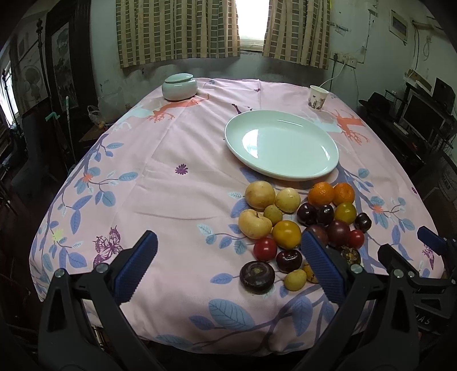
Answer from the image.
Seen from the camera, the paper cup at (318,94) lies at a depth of 496 millimeters.
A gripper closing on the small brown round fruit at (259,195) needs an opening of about 44 millimeters.
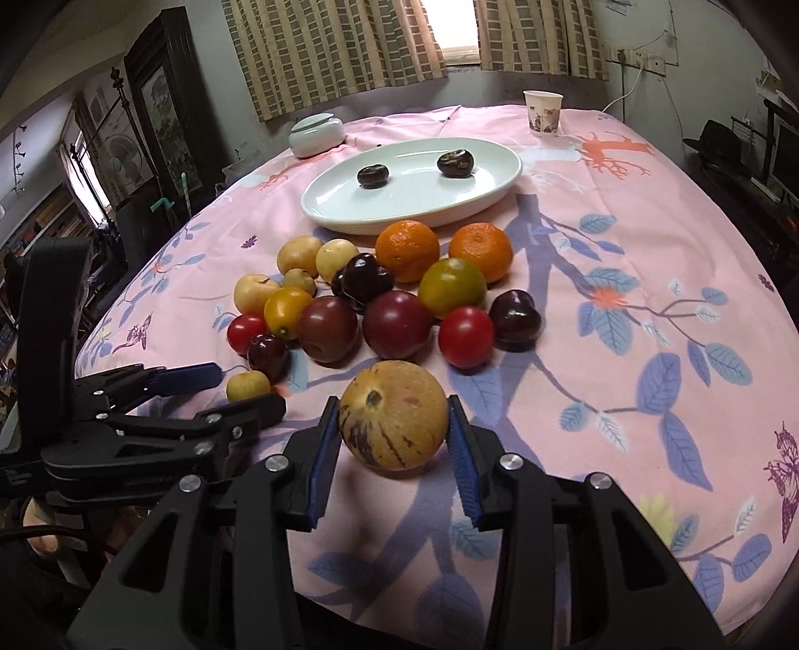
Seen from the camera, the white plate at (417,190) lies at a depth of 330 millimeters.
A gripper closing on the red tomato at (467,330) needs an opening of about 29 millimeters.
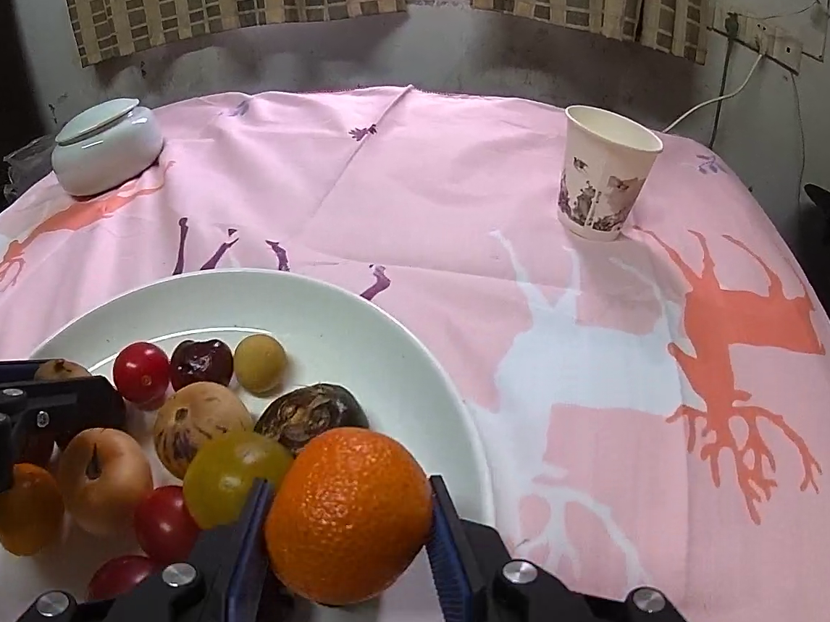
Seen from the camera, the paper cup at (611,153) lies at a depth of 217 millimeters.
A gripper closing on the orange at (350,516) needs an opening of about 36 millimeters.
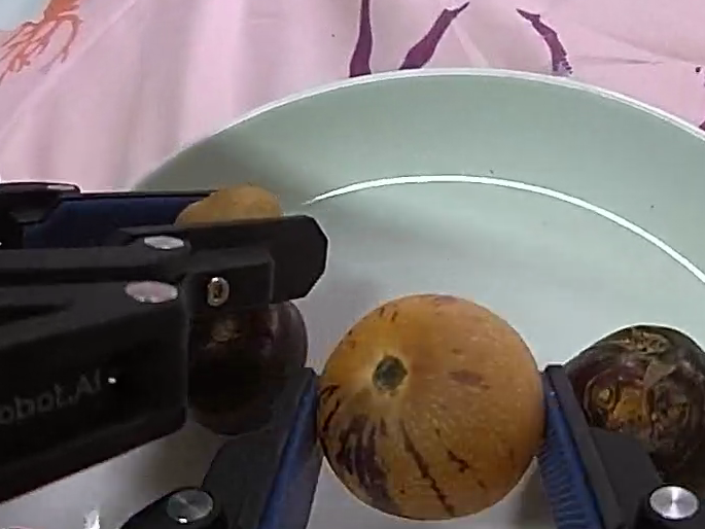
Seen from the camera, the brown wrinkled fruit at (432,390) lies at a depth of 100 millimeters.
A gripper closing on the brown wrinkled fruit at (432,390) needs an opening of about 40 millimeters.
